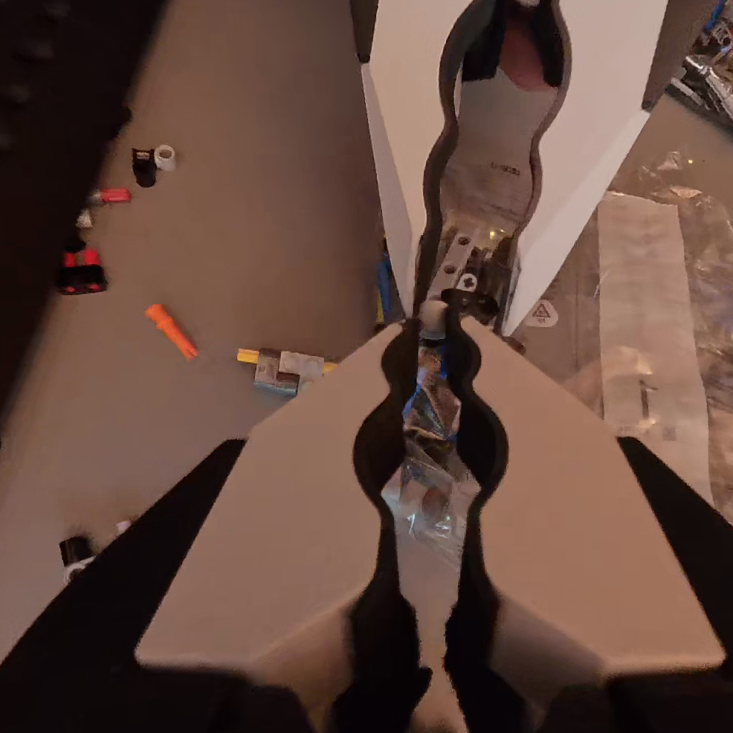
At what distance from the camera does the surface at column 189, row 344 appear?
0.238 m
The surface at column 594, row 94 — depth?
0.137 m
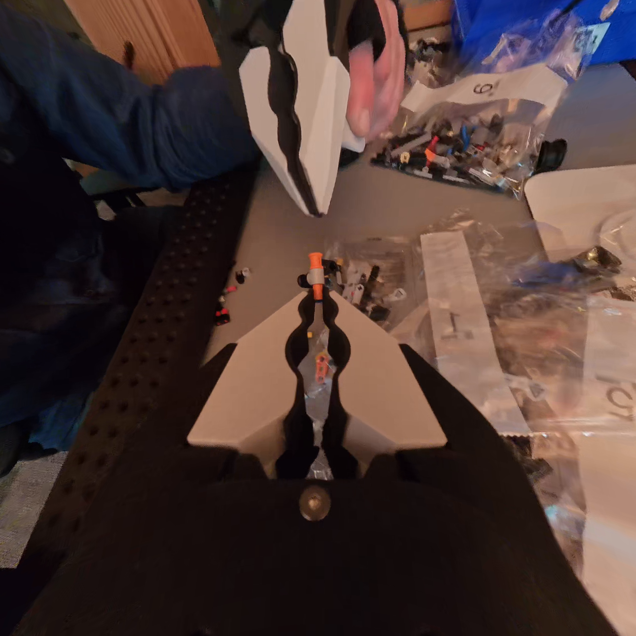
At what distance from the camera does the surface at column 592, row 245 appear?
0.249 m
The surface at column 309, row 307 — depth?
0.122 m
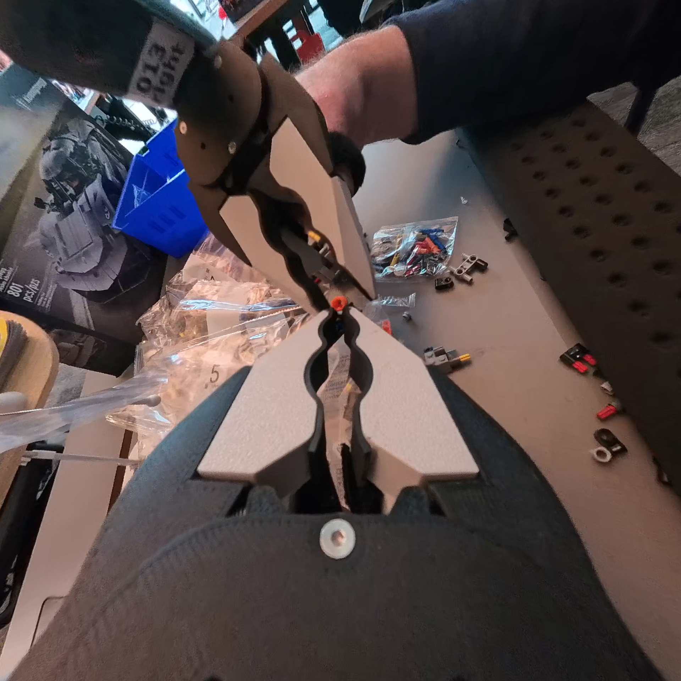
At what distance from the camera does the surface at column 405, row 224 appear?
0.306 m
The surface at column 384, row 441 — depth?
0.070 m
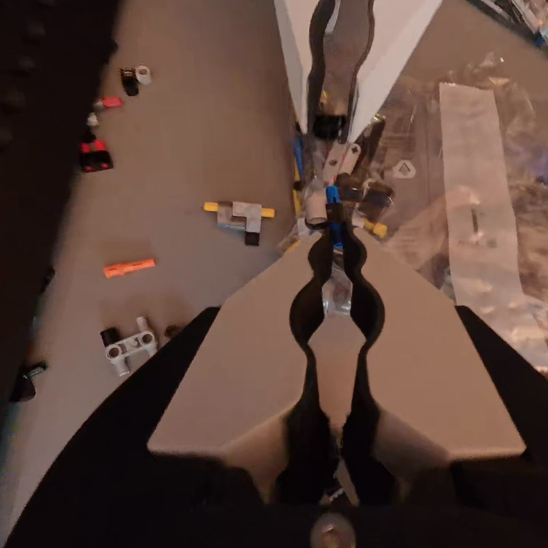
At what distance from the camera does the surface at column 454, row 129 appear?
0.250 m
The surface at column 341, row 93 — depth?
0.254 m
